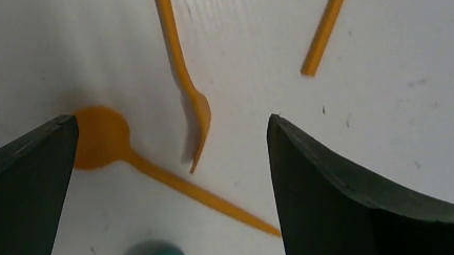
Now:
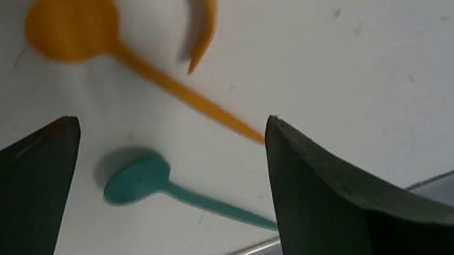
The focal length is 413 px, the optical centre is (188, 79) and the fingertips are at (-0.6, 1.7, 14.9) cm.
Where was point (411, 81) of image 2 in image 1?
[418, 167]
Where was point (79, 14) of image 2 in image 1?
[95, 131]
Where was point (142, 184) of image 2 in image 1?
out of view
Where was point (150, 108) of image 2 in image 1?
[164, 206]
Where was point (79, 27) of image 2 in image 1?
[96, 142]
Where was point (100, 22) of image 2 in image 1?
[113, 135]
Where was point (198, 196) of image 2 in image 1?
out of view
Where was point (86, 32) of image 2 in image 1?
[103, 143]
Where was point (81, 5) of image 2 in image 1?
[97, 123]
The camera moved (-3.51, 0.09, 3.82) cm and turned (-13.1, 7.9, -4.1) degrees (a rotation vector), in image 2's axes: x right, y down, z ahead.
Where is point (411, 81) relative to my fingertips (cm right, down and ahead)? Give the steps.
Match in image 1: (418, 167)
Lens distortion: small
Corrected for the turn = (418, 167) rotated by (13.1, -7.9, 4.1) degrees = (341, 82)
Disparity in x = 341 - 411 = -70 px
Pixels from centre = 341 - 188 = 153 px
Depth = (focal length · move right - pixels from centre · move ahead) / disparity = (413 · (-3.51) - 153 · 3.82) / (-70) = (-1449.63 - 584.46) / (-70) = -2034.09 / (-70) = 29.1 cm
Right of the camera = (x - centre x) · depth / focal length = (411 - 188) · 29.1 / 413 = 15.7 cm
Down from the camera = (y - centre y) · depth / focal length = (81 - 79) · 29.1 / 413 = 0.1 cm
From the fingertips = (right, down, depth) - fingertips = (15.7, 0.1, 29.1) - (-0.6, 1.7, 14.9) = (16.3, -1.6, 14.2) cm
Between the fingers? no
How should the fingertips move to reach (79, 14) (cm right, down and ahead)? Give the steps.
Match in image 1: (95, 131)
Lens distortion: small
Corrected for the turn = (95, 131) rotated by (13.1, -7.9, 4.1) degrees = (33, 27)
Disparity in x = 33 - 79 = -46 px
Pixels from centre = 33 - 188 = -155 px
Depth = (focal length · move right - pixels from centre · move ahead) / disparity = (413 · (-3.51) - (-155) · 3.82) / (-46) = (-1449.63 - (-592.1)) / (-46) = -857.53 / (-46) = 18.6 cm
Right of the camera = (x - centre x) · depth / focal length = (79 - 188) · 18.6 / 413 = -4.9 cm
Down from the camera = (y - centre y) · depth / focal length = (14 - 79) · 18.6 / 413 = -2.9 cm
From the fingertips = (right, down, depth) - fingertips = (-4.9, -2.9, 18.6) - (-0.6, 1.7, 14.9) = (-4.3, -4.6, 3.7) cm
Between the fingers? no
